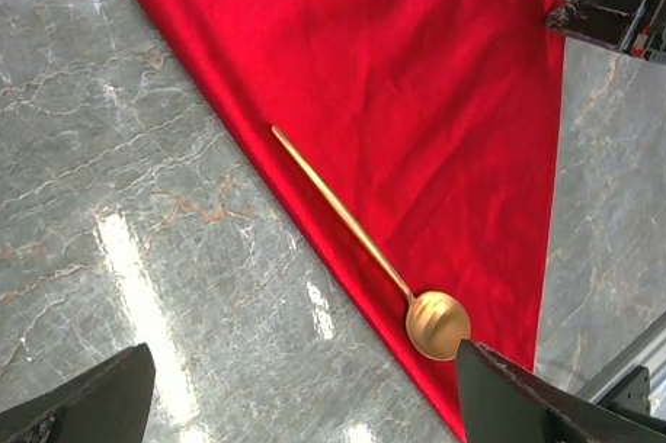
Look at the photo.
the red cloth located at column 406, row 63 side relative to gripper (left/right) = right
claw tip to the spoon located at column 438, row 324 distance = 27.6 cm
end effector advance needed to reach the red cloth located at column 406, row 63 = 27.4 cm
